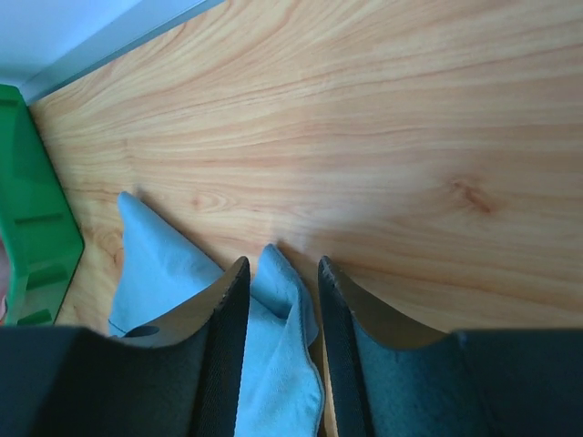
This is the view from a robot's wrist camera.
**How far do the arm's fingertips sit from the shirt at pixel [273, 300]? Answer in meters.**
0.028m

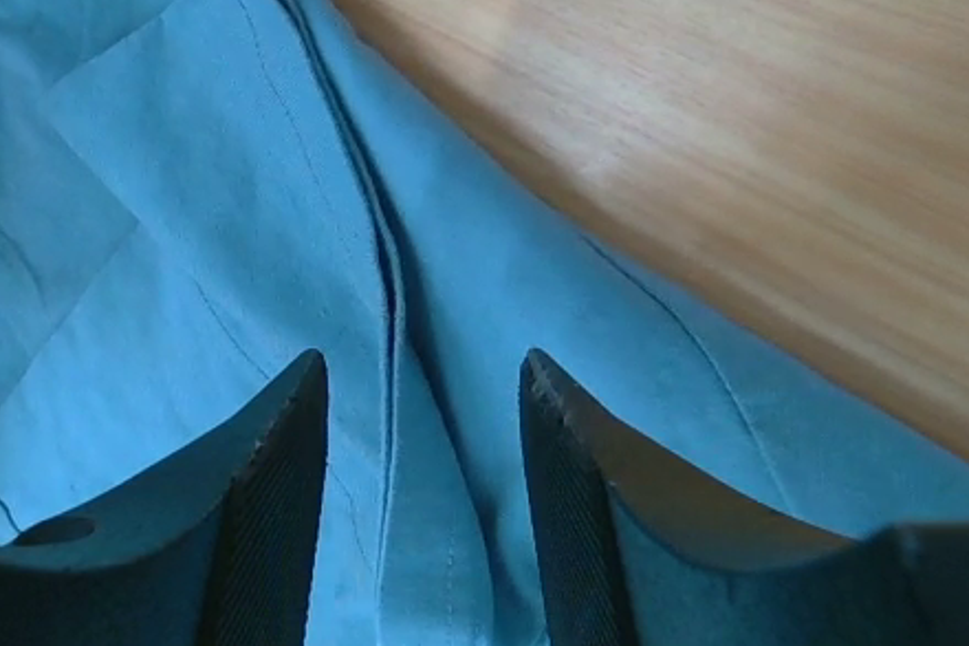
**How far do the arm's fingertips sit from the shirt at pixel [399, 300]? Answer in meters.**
0.039m

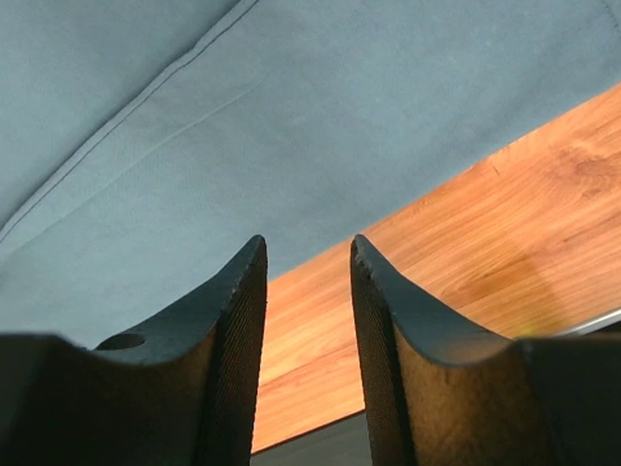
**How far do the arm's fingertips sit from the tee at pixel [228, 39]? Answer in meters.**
0.124m

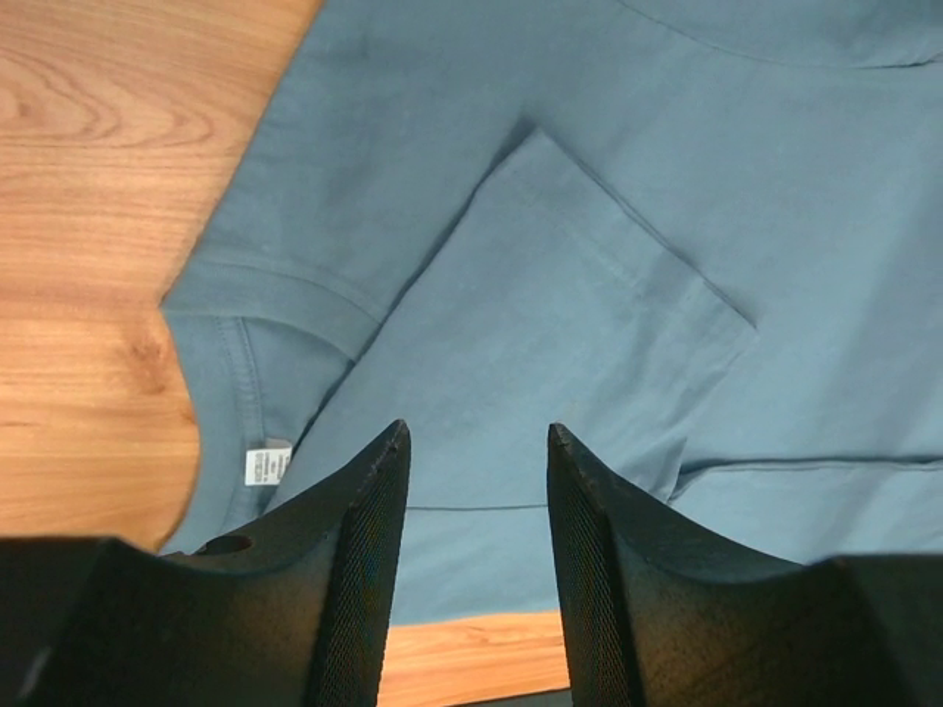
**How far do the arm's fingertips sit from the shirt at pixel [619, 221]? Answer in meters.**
0.161m

